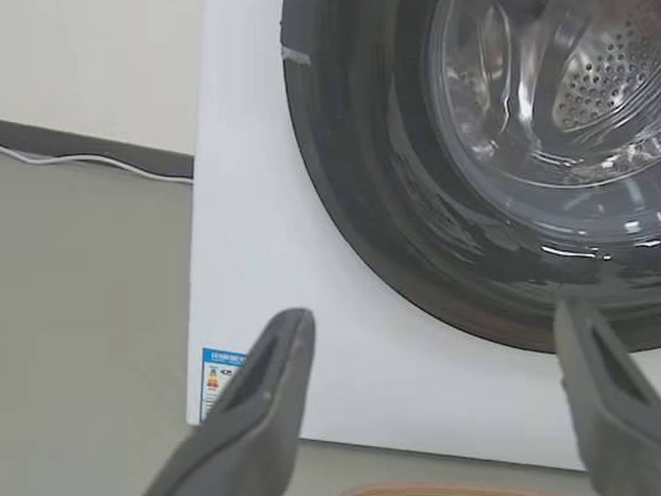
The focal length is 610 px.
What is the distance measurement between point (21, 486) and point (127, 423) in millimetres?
111

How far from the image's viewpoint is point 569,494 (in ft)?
2.202

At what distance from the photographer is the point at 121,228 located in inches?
39.43

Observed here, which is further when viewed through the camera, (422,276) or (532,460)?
(532,460)

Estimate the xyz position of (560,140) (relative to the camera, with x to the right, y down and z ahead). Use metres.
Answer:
(0.194, -0.092, 0.491)

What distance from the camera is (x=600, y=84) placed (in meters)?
0.466

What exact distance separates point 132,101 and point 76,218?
23.2cm

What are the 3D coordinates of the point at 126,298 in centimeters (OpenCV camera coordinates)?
(-26.7, 6.6, 87.3)

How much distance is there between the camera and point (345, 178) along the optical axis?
1.494 ft

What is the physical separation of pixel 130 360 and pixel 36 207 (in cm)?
36.7

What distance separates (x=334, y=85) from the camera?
1.372 feet

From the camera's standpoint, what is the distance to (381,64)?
0.421 metres

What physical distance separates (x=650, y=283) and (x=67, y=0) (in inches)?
37.63

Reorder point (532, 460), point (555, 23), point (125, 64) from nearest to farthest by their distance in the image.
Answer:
point (555, 23) → point (532, 460) → point (125, 64)

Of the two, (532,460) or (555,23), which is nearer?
(555,23)

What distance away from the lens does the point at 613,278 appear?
1.616ft

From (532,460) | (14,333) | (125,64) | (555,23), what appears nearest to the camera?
(555,23)

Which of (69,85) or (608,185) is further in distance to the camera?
(69,85)

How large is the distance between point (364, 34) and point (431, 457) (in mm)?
496

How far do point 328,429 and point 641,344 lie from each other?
0.327 meters

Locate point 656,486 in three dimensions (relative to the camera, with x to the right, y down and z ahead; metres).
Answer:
(0.038, 0.028, 0.066)

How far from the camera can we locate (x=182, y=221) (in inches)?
40.75

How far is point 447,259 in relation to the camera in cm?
49.4
